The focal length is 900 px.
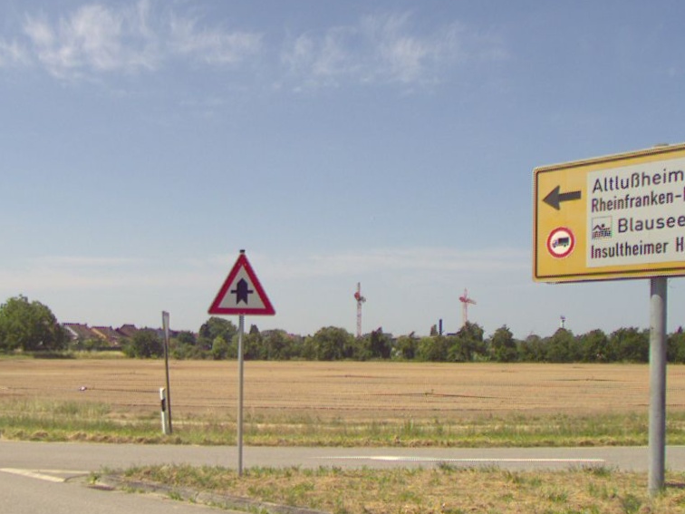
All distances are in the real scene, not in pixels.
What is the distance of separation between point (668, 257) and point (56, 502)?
6.76 metres

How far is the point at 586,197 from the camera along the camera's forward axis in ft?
34.3

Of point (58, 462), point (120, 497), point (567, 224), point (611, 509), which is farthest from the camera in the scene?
point (58, 462)

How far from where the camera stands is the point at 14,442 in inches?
657

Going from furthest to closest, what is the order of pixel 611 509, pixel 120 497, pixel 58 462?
pixel 58 462, pixel 120 497, pixel 611 509

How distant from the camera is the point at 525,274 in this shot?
35.2 ft

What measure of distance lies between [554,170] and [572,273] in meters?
1.13

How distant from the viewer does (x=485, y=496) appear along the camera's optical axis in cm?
945

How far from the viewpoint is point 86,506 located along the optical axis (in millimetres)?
8990

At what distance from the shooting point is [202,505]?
946 cm

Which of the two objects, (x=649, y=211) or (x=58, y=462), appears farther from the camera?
(x=58, y=462)

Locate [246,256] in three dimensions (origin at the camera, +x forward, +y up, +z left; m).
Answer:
(10.95, 0.01, 1.19)

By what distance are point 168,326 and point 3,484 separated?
826 centimetres

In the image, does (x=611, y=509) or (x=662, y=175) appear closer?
(x=611, y=509)

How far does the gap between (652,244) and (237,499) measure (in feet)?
16.4

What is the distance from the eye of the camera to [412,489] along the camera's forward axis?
984cm

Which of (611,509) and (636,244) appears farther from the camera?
(636,244)

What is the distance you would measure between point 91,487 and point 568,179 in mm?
6488

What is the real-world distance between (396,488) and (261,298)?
2.70 m

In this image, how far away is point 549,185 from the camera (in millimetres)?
10755

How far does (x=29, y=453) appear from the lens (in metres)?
14.3

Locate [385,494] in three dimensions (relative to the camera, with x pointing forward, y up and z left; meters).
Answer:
(9.28, -2.35, -0.43)

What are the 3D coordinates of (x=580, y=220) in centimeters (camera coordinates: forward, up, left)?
(1047, 34, -252)
